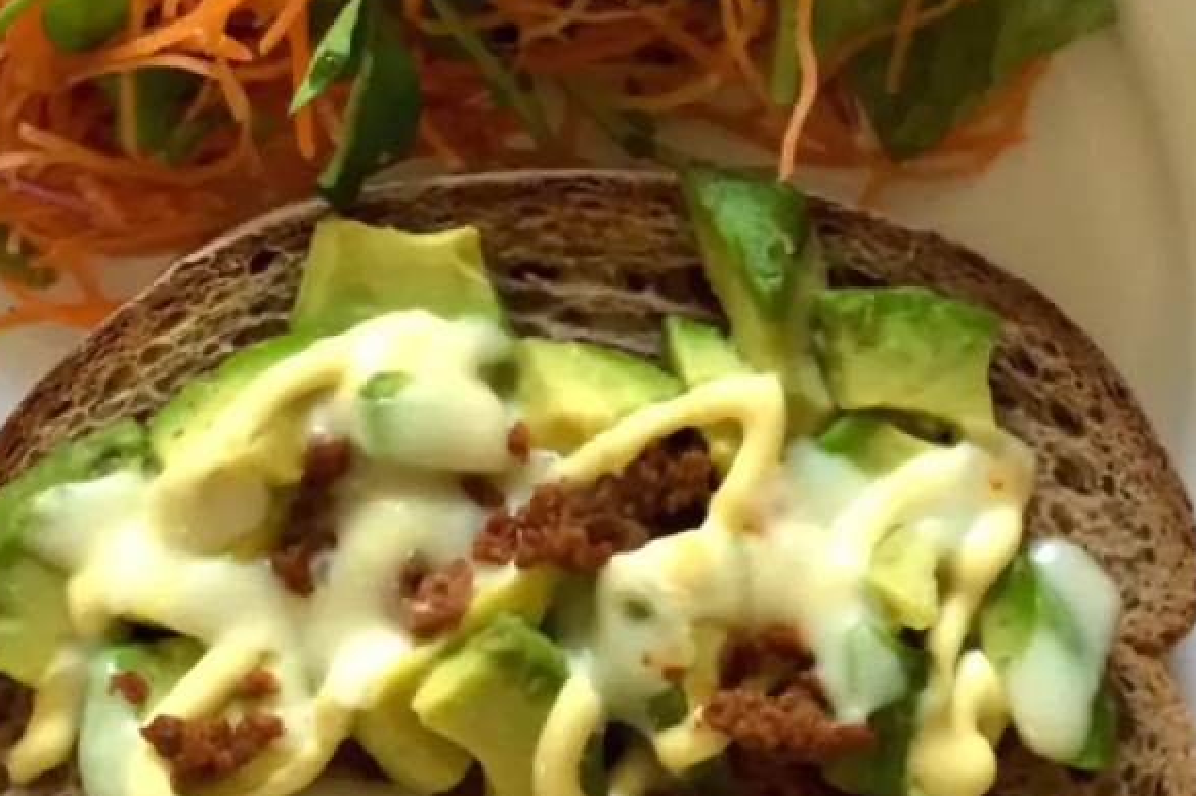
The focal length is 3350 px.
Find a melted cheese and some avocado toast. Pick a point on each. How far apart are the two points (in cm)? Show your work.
Melted cheese: at (429, 518), depth ≈ 39.0 cm
Avocado toast: at (578, 612), depth ≈ 39.2 cm
Gap across the image ≈ 2.1 cm
Depth gap = 39.2 − 39.0 = 0.2 cm
Total distance = √(gap across the image² + depth gap²) = √(2.1² + 0.2²) = 2.1 cm
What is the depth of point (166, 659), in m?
0.395
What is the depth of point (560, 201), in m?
0.412
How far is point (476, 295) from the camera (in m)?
0.400
